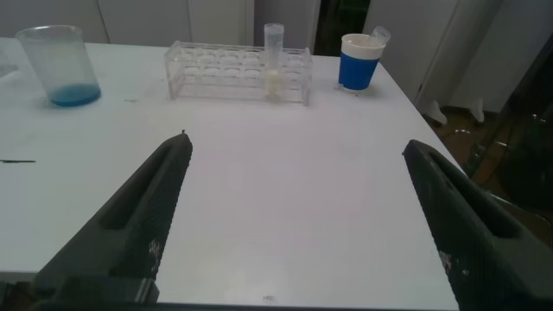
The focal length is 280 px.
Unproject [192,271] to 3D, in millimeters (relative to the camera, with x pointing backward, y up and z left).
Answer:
(-253, -102, 74)

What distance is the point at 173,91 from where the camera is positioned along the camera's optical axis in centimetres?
47.2

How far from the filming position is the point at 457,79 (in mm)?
1791

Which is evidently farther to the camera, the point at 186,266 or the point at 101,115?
the point at 101,115

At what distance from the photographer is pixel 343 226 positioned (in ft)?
0.981

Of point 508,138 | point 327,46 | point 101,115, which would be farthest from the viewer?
point 327,46

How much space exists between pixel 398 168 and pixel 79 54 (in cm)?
48.8

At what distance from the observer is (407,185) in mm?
353

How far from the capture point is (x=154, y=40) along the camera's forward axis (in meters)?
1.352

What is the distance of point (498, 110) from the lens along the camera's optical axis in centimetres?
188.0

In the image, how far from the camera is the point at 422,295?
0.813 feet

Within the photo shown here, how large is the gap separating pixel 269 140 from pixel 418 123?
0.847ft

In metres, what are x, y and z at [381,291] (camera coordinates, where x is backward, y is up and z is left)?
(-0.249, -0.119, -0.096)

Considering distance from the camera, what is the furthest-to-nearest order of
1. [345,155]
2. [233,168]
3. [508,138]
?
[508,138] → [345,155] → [233,168]

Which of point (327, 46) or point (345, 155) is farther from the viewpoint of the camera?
point (327, 46)

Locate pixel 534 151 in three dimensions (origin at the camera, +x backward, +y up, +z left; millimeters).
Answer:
(-1296, 32, -1215)

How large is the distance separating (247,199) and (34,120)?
0.353 meters

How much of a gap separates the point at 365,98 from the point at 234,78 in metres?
0.242

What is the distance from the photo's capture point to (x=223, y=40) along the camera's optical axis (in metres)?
1.183

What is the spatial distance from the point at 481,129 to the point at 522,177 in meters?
0.537

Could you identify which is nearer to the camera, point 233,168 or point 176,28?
point 233,168

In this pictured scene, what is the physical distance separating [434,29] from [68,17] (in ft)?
5.724

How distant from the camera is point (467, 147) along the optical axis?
5.210 ft
